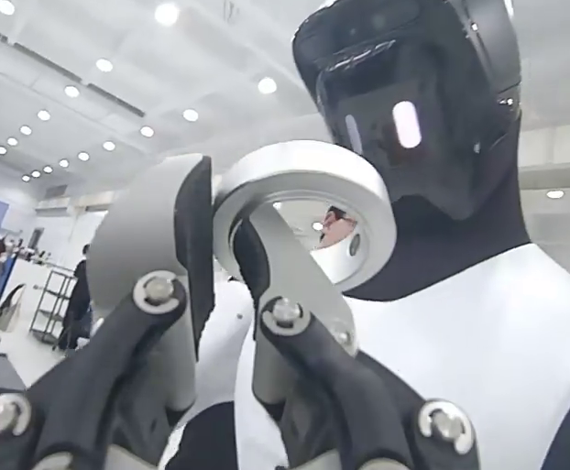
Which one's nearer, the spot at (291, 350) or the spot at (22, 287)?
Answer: The spot at (291, 350).
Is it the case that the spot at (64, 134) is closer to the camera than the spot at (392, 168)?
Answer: No.
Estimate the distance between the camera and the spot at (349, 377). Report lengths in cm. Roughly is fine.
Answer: Approx. 8 cm.
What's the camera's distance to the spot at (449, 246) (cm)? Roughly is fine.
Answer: Approx. 39 cm.
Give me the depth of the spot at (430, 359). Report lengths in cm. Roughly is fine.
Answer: Approx. 31 cm.
